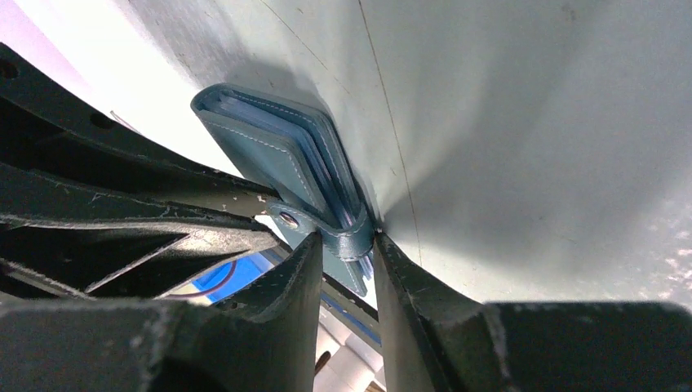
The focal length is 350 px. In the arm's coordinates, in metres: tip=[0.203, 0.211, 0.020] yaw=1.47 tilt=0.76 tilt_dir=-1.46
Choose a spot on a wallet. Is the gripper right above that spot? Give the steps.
Wallet: pixel (275, 135)
Going straight down, the gripper lands at: (347, 237)
Offset right in the picture ~ -0.031 m
Offset up in the picture ~ 0.044 m
Picture right, in the arm's axes = (cos(yaw), sin(yaw)) = (cos(1.47), sin(1.47)) = (0.101, 0.995)
Picture up, in the arm's axes = (-sin(yaw), cos(yaw)) = (-0.995, 0.101)
Move = offset right * picture right + offset up * picture up = -0.031 * (0.101, 0.995) + 0.044 * (-0.995, 0.101) = (-0.047, -0.026) m
Target = tip + move = (0.203, 0.211) + (-0.047, -0.026) = (0.156, 0.185) m
Distance to move = sqrt((-0.047)**2 + (-0.026)**2) = 0.054 m
Lined up (within 0.02 m)? 0.054 >= 0.02, so no
